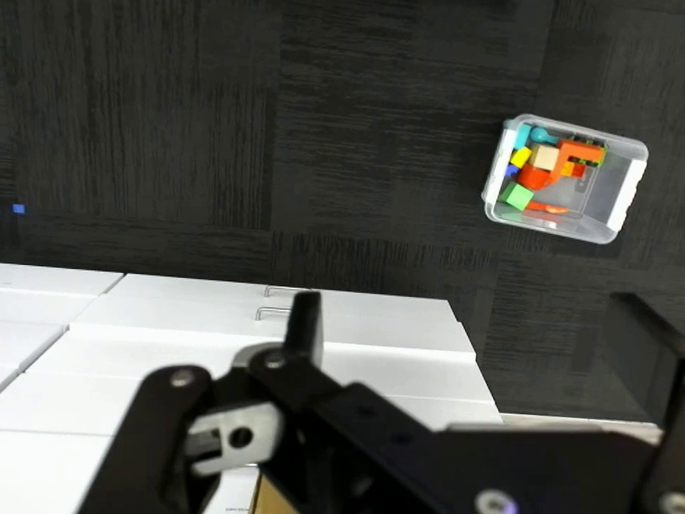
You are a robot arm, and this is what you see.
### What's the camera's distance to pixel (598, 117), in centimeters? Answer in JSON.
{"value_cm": 127}

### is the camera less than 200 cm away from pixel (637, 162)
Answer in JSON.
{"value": true}

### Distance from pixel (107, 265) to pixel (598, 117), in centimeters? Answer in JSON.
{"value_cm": 131}

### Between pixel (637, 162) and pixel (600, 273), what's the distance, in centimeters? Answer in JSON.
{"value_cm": 35}

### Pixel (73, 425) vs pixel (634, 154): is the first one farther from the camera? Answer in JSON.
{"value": false}

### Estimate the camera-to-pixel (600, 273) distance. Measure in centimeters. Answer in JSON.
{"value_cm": 141}

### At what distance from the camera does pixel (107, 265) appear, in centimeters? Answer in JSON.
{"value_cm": 140}

